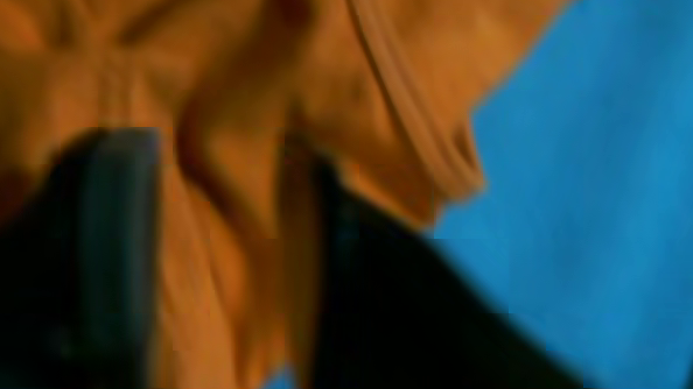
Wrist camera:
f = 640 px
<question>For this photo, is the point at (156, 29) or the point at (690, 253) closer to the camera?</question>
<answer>the point at (156, 29)</answer>
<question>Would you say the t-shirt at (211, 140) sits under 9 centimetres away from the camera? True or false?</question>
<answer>false</answer>
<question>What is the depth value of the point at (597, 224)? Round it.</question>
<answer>23 centimetres</answer>
